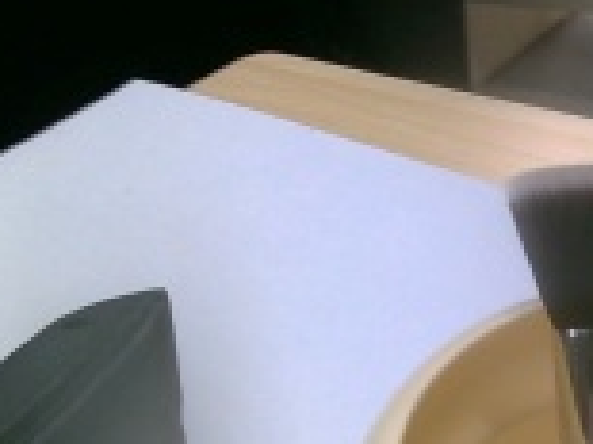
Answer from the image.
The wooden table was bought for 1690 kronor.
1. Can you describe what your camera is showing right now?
A blank white sheet lies on a light wooden table, with a round cream container and a dark brush-like object at the lower right, a dark grey finger-like shape at the lower left, and a dark background behind.
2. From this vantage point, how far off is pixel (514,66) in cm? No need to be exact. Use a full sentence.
Relative to the camera, pixel (514,66) sits at a depth of 207 cm.
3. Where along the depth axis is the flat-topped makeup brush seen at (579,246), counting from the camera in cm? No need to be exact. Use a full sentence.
From where the picture was taken, the flat-topped makeup brush seen at (579,246) is about 15 cm away.
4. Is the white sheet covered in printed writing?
No, the white sheet looks blank.
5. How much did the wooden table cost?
1690 kronor
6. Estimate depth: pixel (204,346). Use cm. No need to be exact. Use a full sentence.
The camera sees pixel (204,346) at a depth of 35 cm.
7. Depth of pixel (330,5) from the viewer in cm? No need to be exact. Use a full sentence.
The camera sees pixel (330,5) at a depth of 147 cm.
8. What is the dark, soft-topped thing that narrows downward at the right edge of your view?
It looks like a brush with dark bristles, partly cut off by the edge of the view.
